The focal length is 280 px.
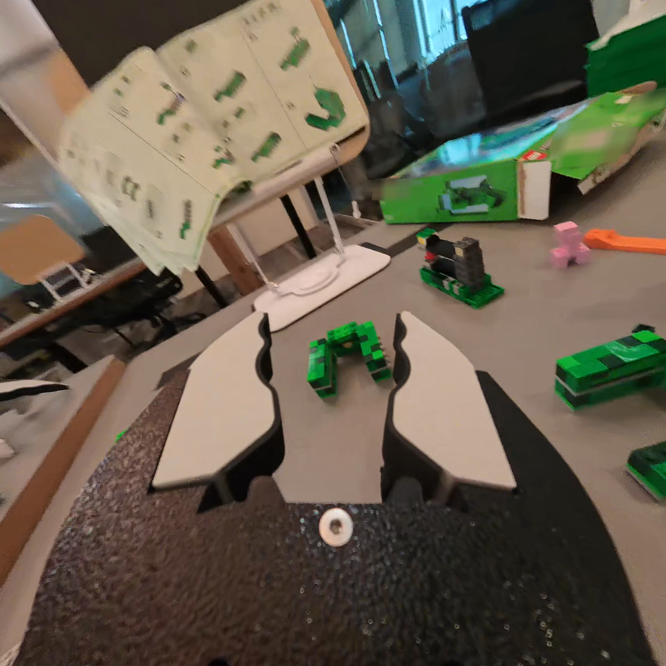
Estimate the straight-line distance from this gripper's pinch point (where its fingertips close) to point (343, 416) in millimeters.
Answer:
123

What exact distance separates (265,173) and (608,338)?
1.269ft

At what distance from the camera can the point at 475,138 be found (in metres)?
0.496

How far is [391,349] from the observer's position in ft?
0.911

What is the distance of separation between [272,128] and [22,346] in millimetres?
1943

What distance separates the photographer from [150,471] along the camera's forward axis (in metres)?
0.062

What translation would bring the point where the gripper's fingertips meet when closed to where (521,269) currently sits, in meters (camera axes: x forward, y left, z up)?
(0.148, -0.197, 0.058)

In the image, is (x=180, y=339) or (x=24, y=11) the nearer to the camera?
(x=180, y=339)

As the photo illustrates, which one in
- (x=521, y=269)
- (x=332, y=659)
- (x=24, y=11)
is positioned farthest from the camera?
(x=24, y=11)

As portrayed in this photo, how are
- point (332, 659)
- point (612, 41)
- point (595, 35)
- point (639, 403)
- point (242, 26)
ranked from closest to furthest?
point (332, 659), point (639, 403), point (242, 26), point (612, 41), point (595, 35)

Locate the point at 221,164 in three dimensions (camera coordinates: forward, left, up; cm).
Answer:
(30.7, 12.3, 18.5)

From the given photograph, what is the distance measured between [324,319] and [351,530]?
1.096 feet

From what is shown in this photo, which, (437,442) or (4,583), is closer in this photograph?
(437,442)

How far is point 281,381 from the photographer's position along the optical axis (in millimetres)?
310

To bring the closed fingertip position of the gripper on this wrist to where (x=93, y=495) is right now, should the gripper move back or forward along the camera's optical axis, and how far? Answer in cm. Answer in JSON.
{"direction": "back", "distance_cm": 8.6}

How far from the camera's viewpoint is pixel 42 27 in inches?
92.20

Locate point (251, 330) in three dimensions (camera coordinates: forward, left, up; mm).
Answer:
(110, 32, 1)

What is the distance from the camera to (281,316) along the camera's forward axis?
16.89 inches

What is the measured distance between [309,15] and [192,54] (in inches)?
6.02

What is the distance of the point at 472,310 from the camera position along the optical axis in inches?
10.81

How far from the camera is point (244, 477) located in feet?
0.218

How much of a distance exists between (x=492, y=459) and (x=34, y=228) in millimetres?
1997

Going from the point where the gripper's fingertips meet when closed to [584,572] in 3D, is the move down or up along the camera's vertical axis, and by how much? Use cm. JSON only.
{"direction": "down", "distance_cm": 5.0}

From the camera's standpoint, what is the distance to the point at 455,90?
9.672ft

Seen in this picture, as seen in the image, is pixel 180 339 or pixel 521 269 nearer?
pixel 521 269

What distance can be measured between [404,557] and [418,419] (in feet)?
0.110

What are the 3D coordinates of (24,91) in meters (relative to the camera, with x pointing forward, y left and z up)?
(2.504, 2.762, 2.162)
